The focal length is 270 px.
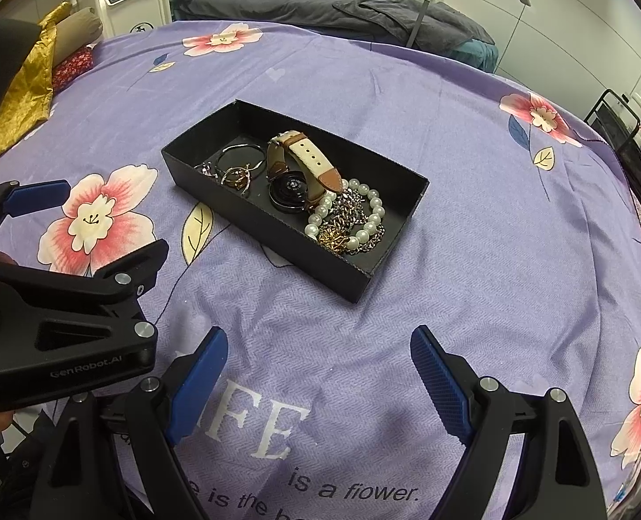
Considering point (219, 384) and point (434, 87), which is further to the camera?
point (434, 87)

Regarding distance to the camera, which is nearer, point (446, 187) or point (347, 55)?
point (446, 187)

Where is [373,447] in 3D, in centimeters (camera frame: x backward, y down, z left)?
(-12.8, 10.9, -3.1)

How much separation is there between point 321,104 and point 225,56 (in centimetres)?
24.0

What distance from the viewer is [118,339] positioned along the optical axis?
64 millimetres

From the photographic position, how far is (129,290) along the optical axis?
8.6 cm

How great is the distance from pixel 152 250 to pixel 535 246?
0.990 ft

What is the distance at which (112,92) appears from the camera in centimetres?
29.1

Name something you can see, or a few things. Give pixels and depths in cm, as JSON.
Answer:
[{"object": "black open box", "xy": [319, 270], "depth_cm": 17.0}]

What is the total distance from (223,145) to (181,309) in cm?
17.0

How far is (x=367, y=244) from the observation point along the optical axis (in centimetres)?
19.7

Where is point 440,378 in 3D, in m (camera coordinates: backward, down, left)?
(-0.081, 0.041, -0.042)

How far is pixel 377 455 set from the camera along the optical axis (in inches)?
4.93

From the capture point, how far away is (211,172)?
0.230 m

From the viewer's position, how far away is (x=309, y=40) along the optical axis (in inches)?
15.08

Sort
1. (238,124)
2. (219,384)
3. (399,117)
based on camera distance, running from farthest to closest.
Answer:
(399,117), (238,124), (219,384)

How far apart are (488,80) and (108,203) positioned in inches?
21.71

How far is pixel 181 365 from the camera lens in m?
0.080
